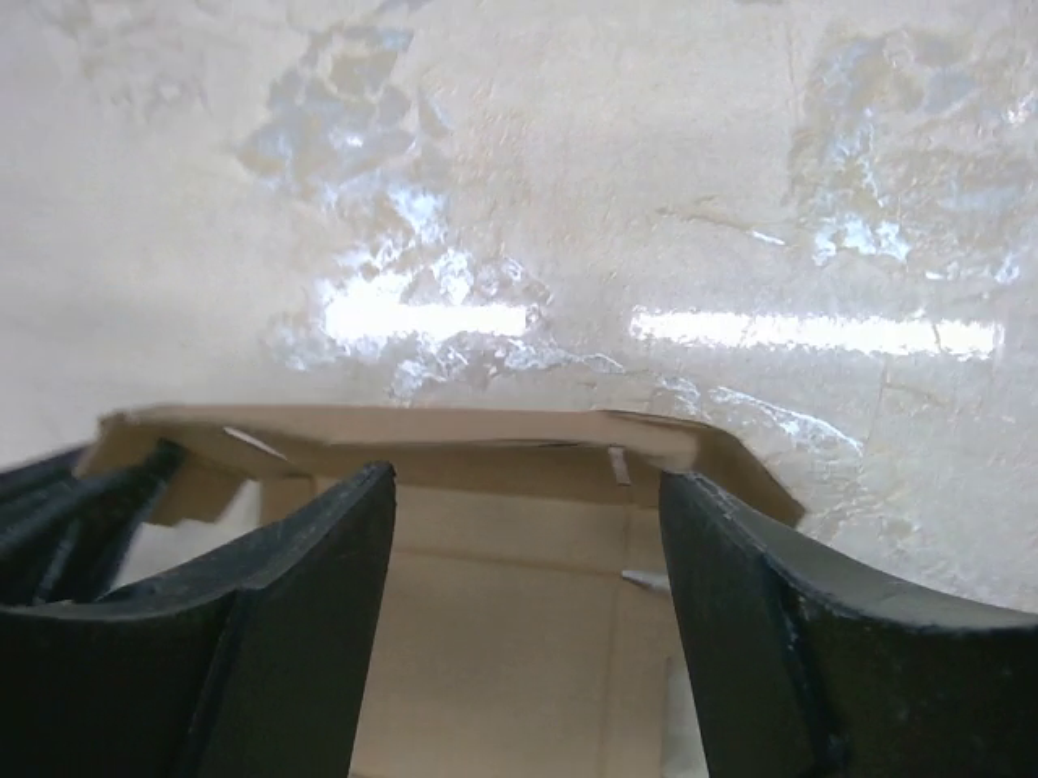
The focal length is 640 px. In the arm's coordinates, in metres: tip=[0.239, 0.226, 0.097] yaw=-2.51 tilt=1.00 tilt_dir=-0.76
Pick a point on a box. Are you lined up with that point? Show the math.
Box: pixel (521, 663)
Spot straight below the gripper: (579, 471)
Gap right in the image ≈ -0.027 m
Gap up in the image ≈ -0.071 m
Image right, in the arm's axes = (cos(yaw), sin(yaw)) = (cos(-2.51), sin(-2.51)) = (-0.807, -0.590)
Image up, in the arm's axes = (-sin(yaw), cos(yaw)) = (0.590, -0.807)
Move = gap right × image right + gap up × image up = -0.027 × (-0.807, -0.590) + (-0.071) × (0.590, -0.807) = (-0.020, 0.073) m
Target = tip + move = (0.239, 0.226) + (-0.020, 0.073) = (0.219, 0.299) m
Length of the move = √((-0.020)² + 0.073²) = 0.076 m
Lined up (within 0.02 m)? 0.076 ≥ 0.02, so no
